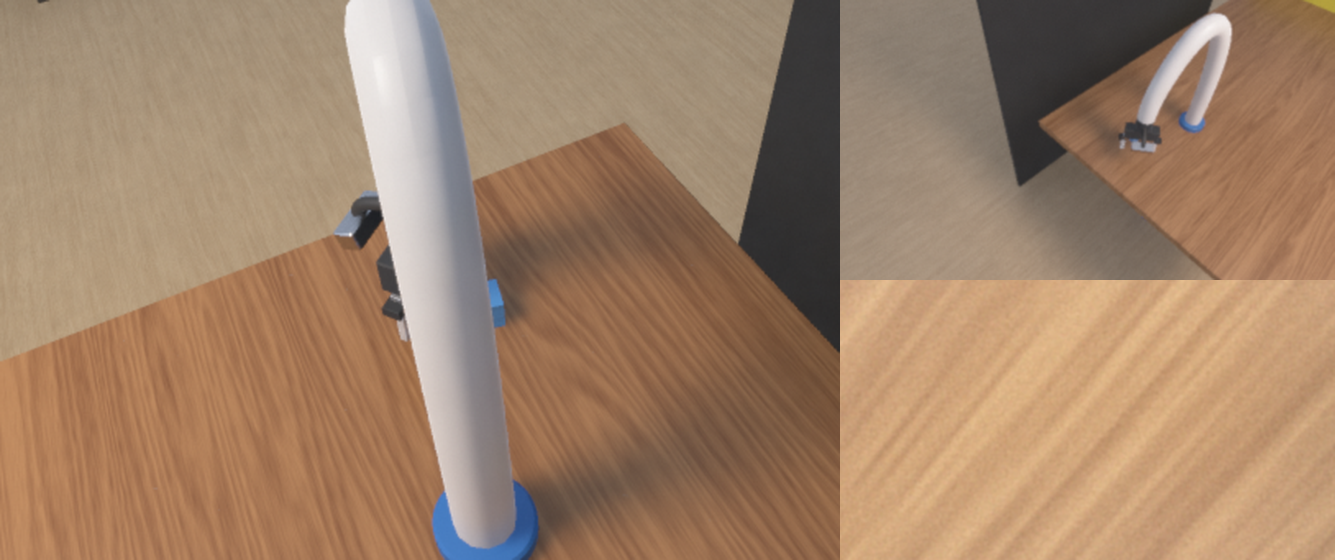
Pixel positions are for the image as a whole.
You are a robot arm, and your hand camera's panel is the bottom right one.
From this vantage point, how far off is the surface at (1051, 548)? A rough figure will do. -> About 10 cm
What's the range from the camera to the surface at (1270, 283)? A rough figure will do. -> About 9 cm
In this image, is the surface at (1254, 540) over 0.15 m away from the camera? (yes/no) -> No
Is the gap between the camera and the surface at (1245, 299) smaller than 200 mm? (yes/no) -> Yes
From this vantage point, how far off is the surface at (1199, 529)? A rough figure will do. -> About 10 cm
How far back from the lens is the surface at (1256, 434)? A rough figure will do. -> About 10 cm
